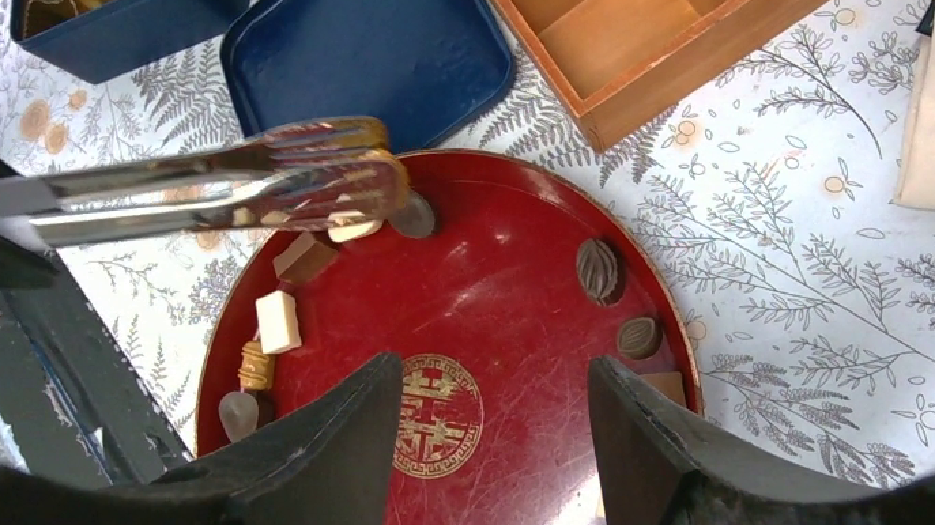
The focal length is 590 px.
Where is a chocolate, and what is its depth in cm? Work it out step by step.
Position in the image: (637, 337)
Opposite edges: (617, 338), (660, 338)
Size in the image = 660 − 617 = 43 px
True size ≈ 2.1 cm
Depth = focal length × true size / size in the image = 590 × 2.1 / 43 = 28.8 cm
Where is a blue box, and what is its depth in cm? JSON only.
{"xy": [176, 11], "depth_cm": 42.5}
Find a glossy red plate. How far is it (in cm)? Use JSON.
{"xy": [464, 299], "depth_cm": 34.1}
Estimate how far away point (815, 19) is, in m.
0.300
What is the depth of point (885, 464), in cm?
25.9
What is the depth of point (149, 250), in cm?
44.4
